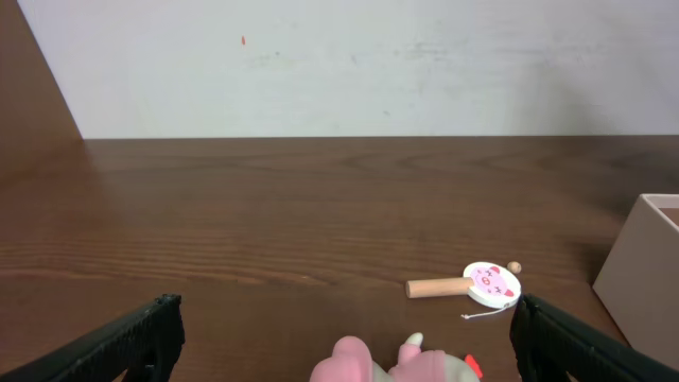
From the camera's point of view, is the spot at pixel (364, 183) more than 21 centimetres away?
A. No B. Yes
B
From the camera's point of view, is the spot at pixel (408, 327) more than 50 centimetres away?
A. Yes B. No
B
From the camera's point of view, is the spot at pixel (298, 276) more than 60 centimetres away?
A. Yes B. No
B
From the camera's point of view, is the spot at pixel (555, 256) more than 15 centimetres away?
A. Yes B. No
A
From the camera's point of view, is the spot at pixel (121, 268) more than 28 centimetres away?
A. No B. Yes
B
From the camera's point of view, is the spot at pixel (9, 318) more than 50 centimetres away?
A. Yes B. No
B
